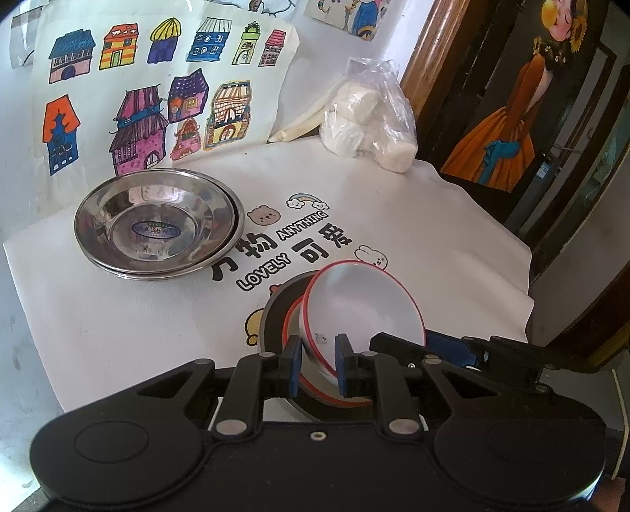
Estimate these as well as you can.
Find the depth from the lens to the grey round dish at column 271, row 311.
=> 19.0 cm
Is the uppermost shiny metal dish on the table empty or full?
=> Empty
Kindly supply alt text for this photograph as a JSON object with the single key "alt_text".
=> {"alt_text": "A black gripper at a red-rimmed white bowl on a table with a white printed cloth, with metal dishes nearby and colourful house drawings behind."}
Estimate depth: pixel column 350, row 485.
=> 4.3 cm
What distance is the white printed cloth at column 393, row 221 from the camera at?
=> 42.1 cm
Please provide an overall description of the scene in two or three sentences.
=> A black two-fingered gripper extends over a table covered with a white printed cloth, where a white bowl with a red rim rests above other round dishware. Shiny metal dishes and a clear plastic bag holding white items are also on the table. Colourful drawings of houses hang behind the table, and a painting of a figure in an orange dress appears on a dark surface to the right.
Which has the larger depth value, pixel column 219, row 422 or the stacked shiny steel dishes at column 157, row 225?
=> the stacked shiny steel dishes at column 157, row 225
